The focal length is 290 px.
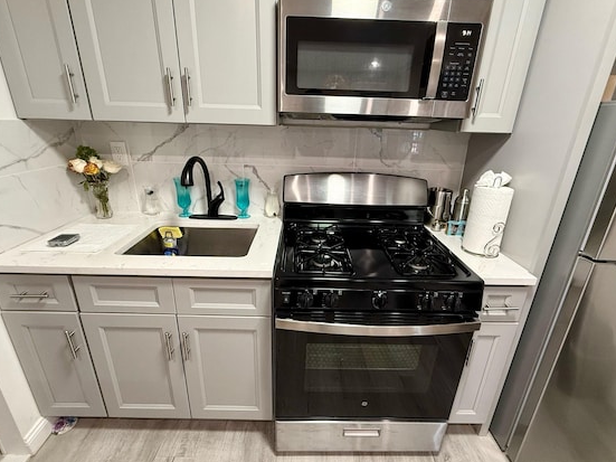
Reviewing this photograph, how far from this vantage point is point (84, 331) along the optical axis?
4.14ft

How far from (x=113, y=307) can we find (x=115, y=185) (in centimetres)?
78

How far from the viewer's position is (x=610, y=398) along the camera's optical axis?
47.9 inches

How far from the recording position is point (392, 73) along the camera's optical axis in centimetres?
115

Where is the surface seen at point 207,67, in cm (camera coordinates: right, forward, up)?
(-42, 118, 68)

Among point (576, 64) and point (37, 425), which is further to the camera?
point (37, 425)

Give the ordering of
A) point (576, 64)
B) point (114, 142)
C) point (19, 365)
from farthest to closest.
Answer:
point (114, 142), point (19, 365), point (576, 64)

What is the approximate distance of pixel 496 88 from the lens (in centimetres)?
121

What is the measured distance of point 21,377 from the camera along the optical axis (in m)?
1.34

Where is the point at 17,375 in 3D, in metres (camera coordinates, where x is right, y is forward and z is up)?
(-1.28, 1.32, -0.63)

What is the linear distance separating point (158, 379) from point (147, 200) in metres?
0.92

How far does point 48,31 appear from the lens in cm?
111

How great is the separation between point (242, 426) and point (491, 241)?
59.9 inches

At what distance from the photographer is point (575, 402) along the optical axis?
123cm

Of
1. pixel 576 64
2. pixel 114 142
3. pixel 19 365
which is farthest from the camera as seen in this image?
pixel 114 142

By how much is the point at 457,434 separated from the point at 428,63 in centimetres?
178

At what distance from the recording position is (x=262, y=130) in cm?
159

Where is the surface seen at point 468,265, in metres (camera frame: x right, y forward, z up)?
(0.68, 1.25, -0.14)

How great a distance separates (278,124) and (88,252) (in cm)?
102

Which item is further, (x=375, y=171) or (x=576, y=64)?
(x=375, y=171)

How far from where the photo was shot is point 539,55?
1.14 metres

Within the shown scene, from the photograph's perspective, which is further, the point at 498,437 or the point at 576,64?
the point at 498,437

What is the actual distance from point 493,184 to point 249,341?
1.26 meters
